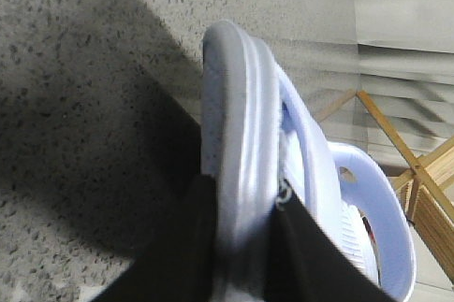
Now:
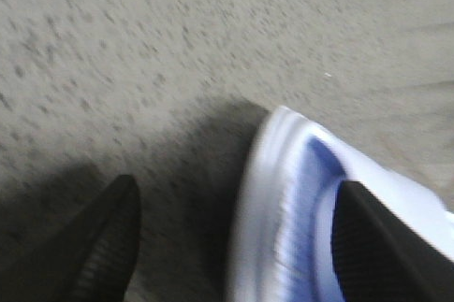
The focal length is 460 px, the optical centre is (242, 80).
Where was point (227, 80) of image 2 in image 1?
out of view
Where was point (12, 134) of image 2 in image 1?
out of view
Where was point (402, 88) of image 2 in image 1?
[283, 30]
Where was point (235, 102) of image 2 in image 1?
out of view
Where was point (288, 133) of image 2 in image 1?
moved
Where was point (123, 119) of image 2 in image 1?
out of view
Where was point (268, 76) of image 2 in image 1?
out of view
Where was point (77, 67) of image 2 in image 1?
out of view
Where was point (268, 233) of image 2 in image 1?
moved
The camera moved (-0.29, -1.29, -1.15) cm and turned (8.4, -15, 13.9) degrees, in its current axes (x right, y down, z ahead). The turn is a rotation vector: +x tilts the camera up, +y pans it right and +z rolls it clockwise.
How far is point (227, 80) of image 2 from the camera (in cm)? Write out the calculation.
Same point in image 1: out of view, so can't triangulate
Estimated depth ≈ 19.6 cm
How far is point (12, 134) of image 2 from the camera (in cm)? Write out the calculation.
Same point in image 1: out of view, so can't triangulate
Estimated depth ≈ 11.9 cm
